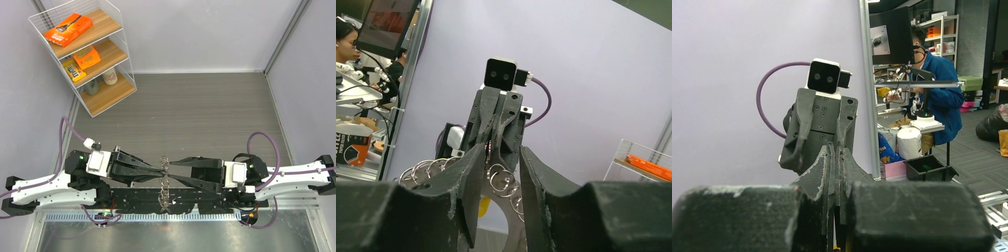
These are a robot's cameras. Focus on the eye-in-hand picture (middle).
Operator: What depth does the camera see the spot at pixel (598,30) at? I need it in cm.
Robot: 73.3 cm
Operator: Quick check: how far is the spot at pixel (339,78) from the spot at pixel (564,105)? I need it in cm.
Robot: 69.0 cm
Operator: Tell me how far it is between the spot at pixel (443,77) and the spot at pixel (347,161). I need it in cm.
Robot: 55.4 cm
Operator: The spot at pixel (598,30) is how far from the spot at pixel (396,143)? I need it in cm.
Robot: 81.8 cm
Operator: hey which is further back, the spot at pixel (581,99) or the spot at pixel (339,78)
Robot: The spot at pixel (581,99)
Operator: Work out how far the spot at pixel (347,161) is from the camera's viewpoint. I need it in cm.
Robot: 83.4 cm
Operator: I'd like the distance from the camera to the spot at pixel (443,77). I need it in cm.
Robot: 69.1 cm
Operator: What's the depth to the spot at pixel (396,143)? I need it in cm.
Robot: 71.1 cm
